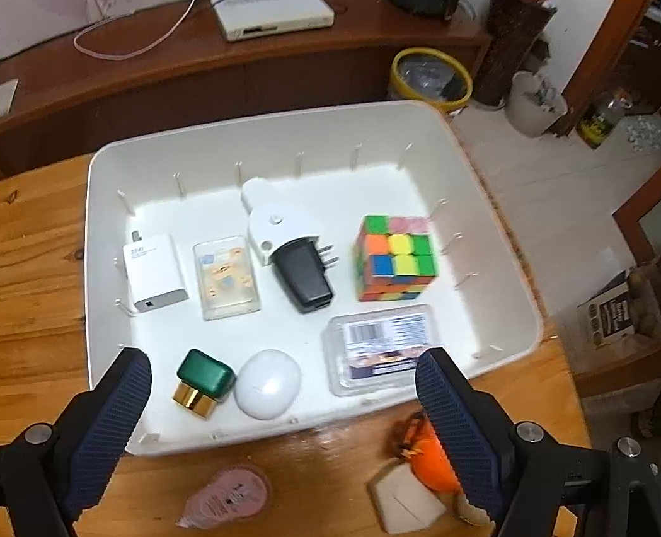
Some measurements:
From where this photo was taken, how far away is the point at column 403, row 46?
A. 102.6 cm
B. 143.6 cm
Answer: A
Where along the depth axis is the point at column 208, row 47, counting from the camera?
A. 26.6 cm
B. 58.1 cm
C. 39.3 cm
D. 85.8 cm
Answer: D
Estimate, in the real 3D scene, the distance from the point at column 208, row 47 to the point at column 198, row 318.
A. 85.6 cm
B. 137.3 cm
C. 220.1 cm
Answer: A
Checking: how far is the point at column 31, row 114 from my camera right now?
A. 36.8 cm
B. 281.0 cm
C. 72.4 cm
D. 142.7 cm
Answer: C
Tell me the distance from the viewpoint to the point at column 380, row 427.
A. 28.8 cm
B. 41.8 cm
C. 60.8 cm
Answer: A
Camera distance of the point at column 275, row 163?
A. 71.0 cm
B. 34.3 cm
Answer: B
